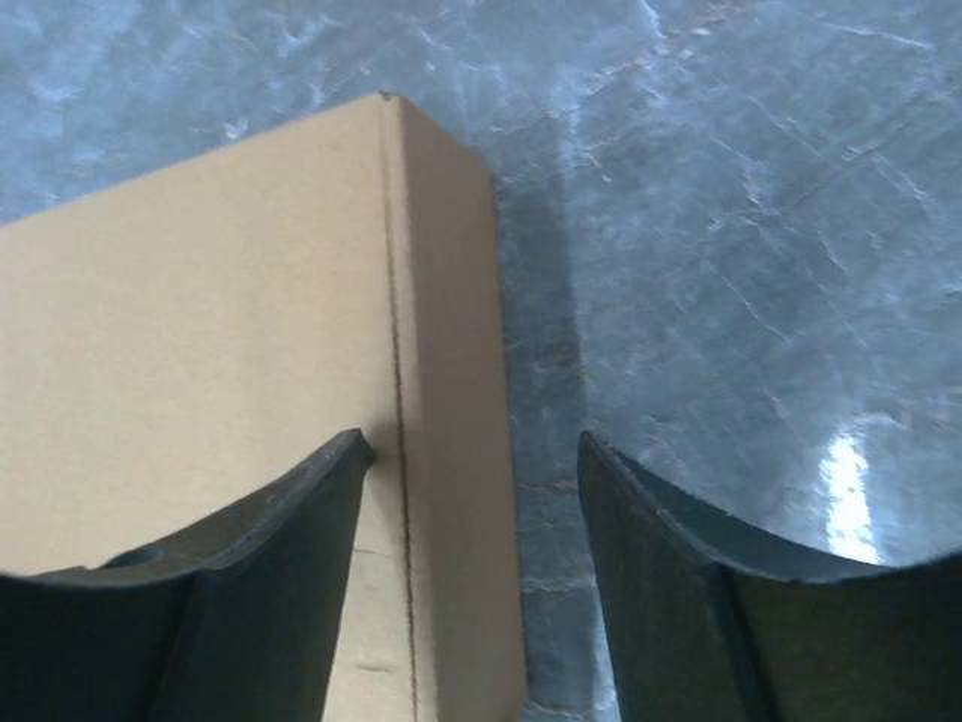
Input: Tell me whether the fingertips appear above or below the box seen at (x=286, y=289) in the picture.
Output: Below.
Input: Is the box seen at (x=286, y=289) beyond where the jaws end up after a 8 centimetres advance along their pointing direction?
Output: No.
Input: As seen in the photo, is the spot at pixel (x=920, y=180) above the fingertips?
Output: Yes.
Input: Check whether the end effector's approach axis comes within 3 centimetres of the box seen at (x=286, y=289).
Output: No.
